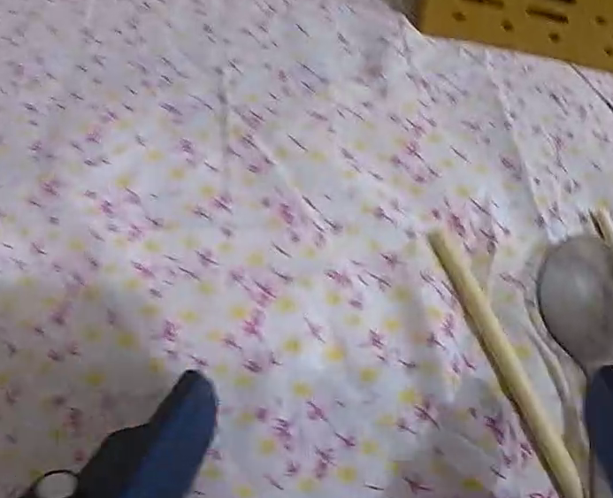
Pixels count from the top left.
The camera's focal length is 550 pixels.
the spot at pixel column 555, row 117 distance from lens:
199 mm.
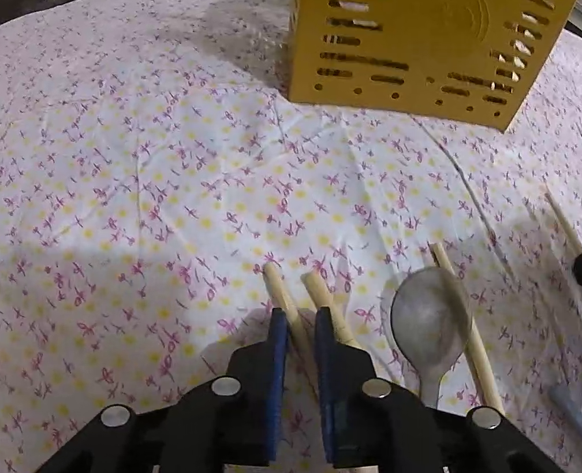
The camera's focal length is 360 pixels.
the spot at pixel column 578, row 131 distance from lens:
225 mm.
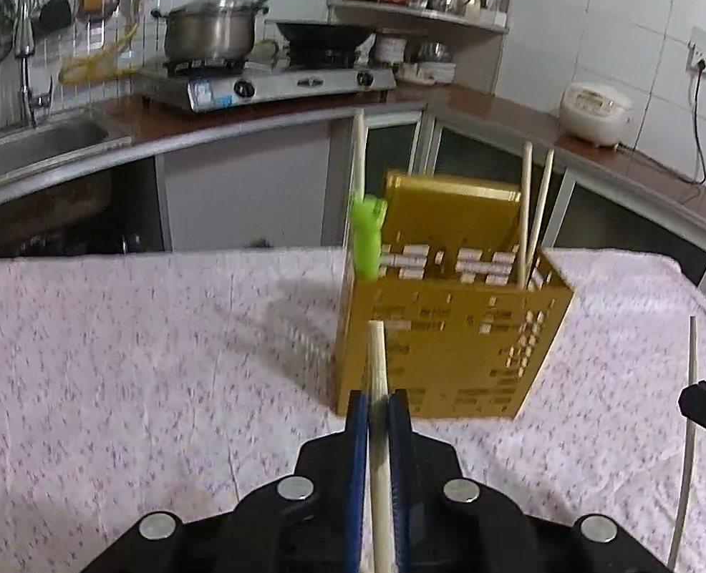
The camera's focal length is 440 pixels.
the spot at pixel column 285, row 219 distance from lens:
1300 mm.
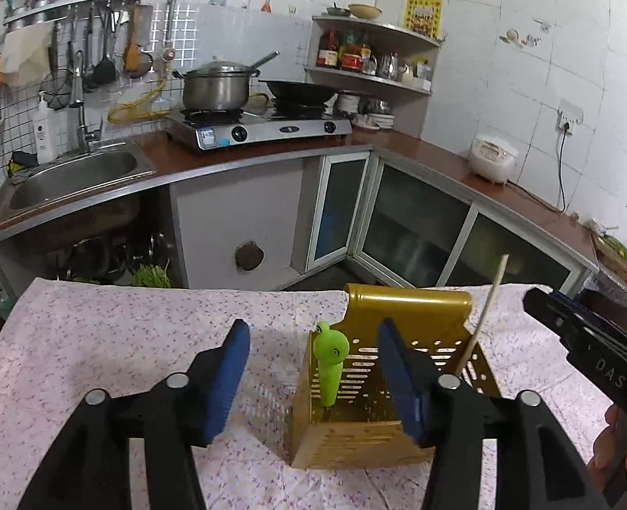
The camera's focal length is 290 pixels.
the spot at pixel column 258, row 391 distance from lens:
283 mm.
